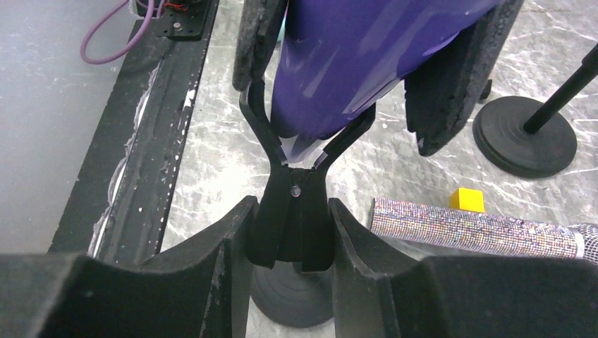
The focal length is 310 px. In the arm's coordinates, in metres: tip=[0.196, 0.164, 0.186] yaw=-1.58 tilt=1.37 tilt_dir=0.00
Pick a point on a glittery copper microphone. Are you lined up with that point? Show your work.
Glittery copper microphone: at (441, 227)
Where the gripper would land, going straight down: (292, 205)
Offset right in the image ≈ 0.133 m
Offset up in the image ≈ 0.037 m, after correcting for the viewing angle (in raw pixels, the point is below the landing spot)
Image right, in the arm's axes = (cos(yaw), sin(yaw)) = (cos(-1.58), sin(-1.58)) = (-0.009, -1.000)
Image up, in the arm's axes = (-sin(yaw), cos(yaw)) = (1.000, -0.009)
Move = offset right × image right + offset up × image up = 0.133 × (-0.009, -1.000) + 0.037 × (1.000, -0.009) = (0.036, -0.133) m
Goal = tip + move = (0.196, 0.164) + (0.036, -0.133) = (0.232, 0.031) m
Distance to move = √(0.036² + (-0.133)²) = 0.138 m
Lined up (within 0.02 m)? 0.138 ≥ 0.02, so no
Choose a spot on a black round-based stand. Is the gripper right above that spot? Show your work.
Black round-based stand: at (291, 293)
Where the gripper would land, going straight down: (292, 205)
Offset right in the image ≈ -0.012 m
Offset up in the image ≈ -0.020 m
Image right, in the arm's axes = (cos(yaw), sin(yaw)) = (cos(-1.58), sin(-1.58)) = (-0.009, -1.000)
Image up, in the arm's axes = (-sin(yaw), cos(yaw)) = (1.000, -0.009)
Move = offset right × image right + offset up × image up = -0.012 × (-0.009, -1.000) + (-0.020) × (1.000, -0.009) = (-0.020, 0.012) m
Goal = tip + move = (0.196, 0.164) + (-0.020, 0.012) = (0.176, 0.176) m
Distance to move = √((-0.020)² + 0.012²) = 0.023 m
Lined up (within 0.02 m)? 0.023 ≥ 0.02, so no
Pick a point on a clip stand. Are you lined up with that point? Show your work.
Clip stand: at (291, 229)
Where the gripper would land, going straight down: (292, 205)
Offset right in the image ≈ 0.002 m
Offset up in the image ≈ -0.019 m
Image right, in the arm's axes = (cos(yaw), sin(yaw)) = (cos(-1.58), sin(-1.58)) = (-0.009, -1.000)
Image up, in the arm's axes = (-sin(yaw), cos(yaw)) = (1.000, -0.009)
Move = offset right × image right + offset up × image up = 0.002 × (-0.009, -1.000) + (-0.019) × (1.000, -0.009) = (-0.019, -0.002) m
Goal = tip + move = (0.196, 0.164) + (-0.019, -0.002) = (0.177, 0.162) m
Distance to move = √((-0.019)² + (-0.002)²) = 0.019 m
Lined up (within 0.02 m)? 0.019 < 0.02, so yes
